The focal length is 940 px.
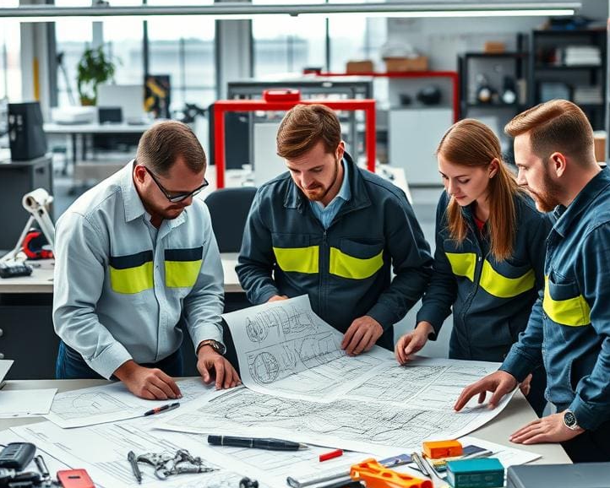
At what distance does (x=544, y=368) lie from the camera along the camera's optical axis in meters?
2.21

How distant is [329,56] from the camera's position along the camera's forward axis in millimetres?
12500

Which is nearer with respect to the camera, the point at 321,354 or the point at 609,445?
the point at 609,445

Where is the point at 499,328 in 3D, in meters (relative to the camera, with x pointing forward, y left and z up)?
(2.31, -0.48, -0.21)

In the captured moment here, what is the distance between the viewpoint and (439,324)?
7.65 ft

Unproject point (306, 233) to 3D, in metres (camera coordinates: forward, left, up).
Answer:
(2.45, 0.00, 0.03)

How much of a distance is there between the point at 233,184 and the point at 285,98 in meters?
0.62

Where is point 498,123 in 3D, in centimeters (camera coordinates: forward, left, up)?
(1096, -227, 142)

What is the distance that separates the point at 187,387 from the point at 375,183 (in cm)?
74

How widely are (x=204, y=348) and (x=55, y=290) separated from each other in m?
0.36

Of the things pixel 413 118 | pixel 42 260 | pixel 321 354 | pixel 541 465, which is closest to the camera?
pixel 541 465

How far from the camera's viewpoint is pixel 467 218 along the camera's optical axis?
7.52 ft

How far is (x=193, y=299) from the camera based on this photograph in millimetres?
2364

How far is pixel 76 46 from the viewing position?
42.5 ft

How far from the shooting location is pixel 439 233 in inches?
94.1

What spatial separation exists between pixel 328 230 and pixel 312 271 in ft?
0.39

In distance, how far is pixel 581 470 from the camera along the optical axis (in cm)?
147

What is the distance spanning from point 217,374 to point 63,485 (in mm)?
606

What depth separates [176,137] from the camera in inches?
82.6

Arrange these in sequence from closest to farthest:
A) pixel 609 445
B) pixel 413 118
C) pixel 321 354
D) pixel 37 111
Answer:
1. pixel 609 445
2. pixel 321 354
3. pixel 37 111
4. pixel 413 118

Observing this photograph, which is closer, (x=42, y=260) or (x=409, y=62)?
(x=42, y=260)

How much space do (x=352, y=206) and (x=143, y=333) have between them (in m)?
0.62

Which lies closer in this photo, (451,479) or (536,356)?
(451,479)
